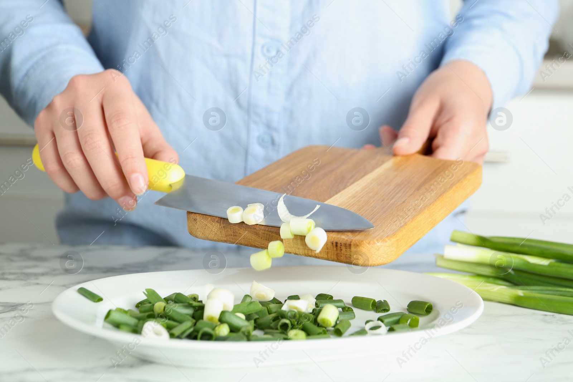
what is distance of the yellow knife handle to the camera
A: 331 mm
B: 576 mm
Answer: B
From the camera's point of view, is point <7, 10> or the wooden cutting board farther away?
A: the wooden cutting board
B: point <7, 10>
Answer: B
Let me know the depth of point <277, 210>.
A: 534 mm
B: 250 mm
Answer: A
Point <342, 225> nearer to the lens than point <312, 55>?
A: Yes
B: No
Answer: A
What's the spatial distance between point <312, 55> and the yellow knife handle located at <153, 171>?
A: 145 mm
B: 356 mm
C: 227 mm
D: 556 mm
Answer: C
Using depth, how far is the wooden cutting board located at <357, 192> from point <342, 225>?
A: 150 mm
B: 315 mm
C: 72 mm
Answer: C
Quick one: depth of the knife?
A: 558 mm
B: 268 mm
C: 128 mm
D: 1163 mm
Answer: A
Please compute the straight-line distance between point <7, 10> and the knife located at <234, 194>.
A: 302 mm
B: 618 mm
C: 884 mm
D: 432 mm
Answer: A
